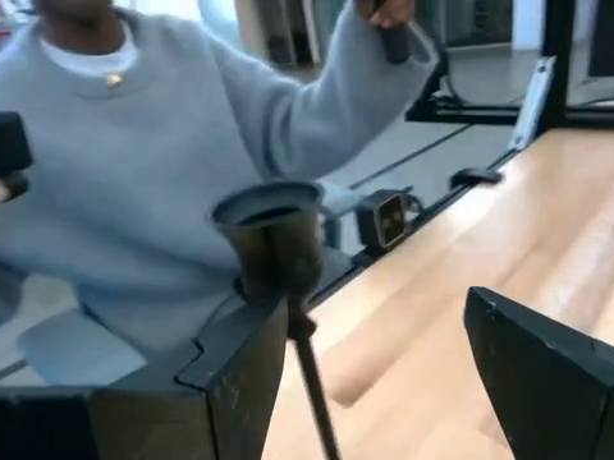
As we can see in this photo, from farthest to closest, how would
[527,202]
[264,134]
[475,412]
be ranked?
[264,134]
[527,202]
[475,412]

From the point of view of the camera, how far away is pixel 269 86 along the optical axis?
570 millimetres

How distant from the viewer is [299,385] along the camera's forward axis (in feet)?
0.918

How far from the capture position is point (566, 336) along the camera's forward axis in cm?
7.2

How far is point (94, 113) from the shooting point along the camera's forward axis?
50.1cm

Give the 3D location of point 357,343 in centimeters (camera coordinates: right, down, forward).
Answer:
(3.8, 8.4, 30.5)

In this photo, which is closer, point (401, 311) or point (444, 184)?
point (401, 311)

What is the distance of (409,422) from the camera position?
0.236 metres

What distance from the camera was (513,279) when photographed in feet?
1.087

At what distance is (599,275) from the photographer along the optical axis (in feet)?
1.027

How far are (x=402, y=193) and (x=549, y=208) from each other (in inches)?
6.38

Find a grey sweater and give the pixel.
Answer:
[115, 153]

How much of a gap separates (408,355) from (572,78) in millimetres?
572

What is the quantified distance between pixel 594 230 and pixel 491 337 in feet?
1.189

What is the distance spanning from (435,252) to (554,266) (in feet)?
0.337

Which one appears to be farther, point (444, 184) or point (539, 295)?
point (444, 184)

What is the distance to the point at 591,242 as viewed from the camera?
1.158ft

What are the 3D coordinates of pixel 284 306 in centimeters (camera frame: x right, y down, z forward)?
(-0.5, 1.9, 10.2)
